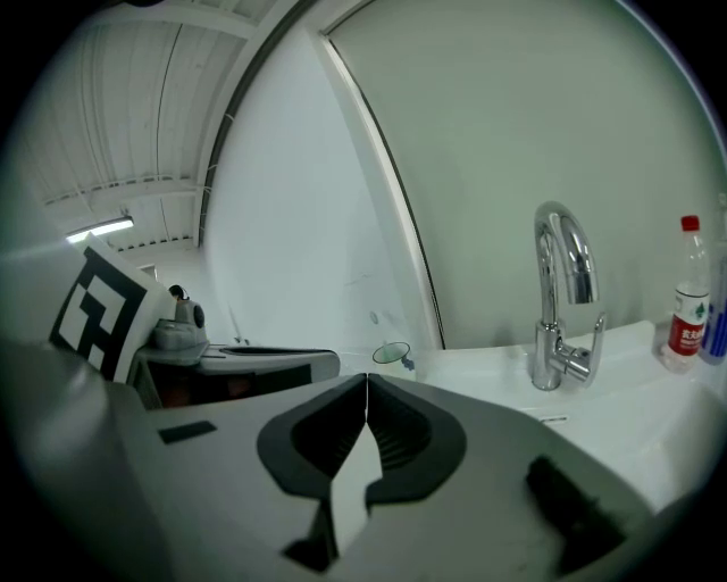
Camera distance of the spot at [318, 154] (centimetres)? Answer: About 42.5 centimetres from the camera.
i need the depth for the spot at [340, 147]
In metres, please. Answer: It's 0.378 metres away.
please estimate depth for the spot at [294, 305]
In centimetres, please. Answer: It's about 66.4 centimetres away.
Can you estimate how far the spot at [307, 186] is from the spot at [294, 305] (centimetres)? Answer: Around 44.1 centimetres, point to point.
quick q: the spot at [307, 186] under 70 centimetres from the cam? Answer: yes
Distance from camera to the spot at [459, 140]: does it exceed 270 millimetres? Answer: yes
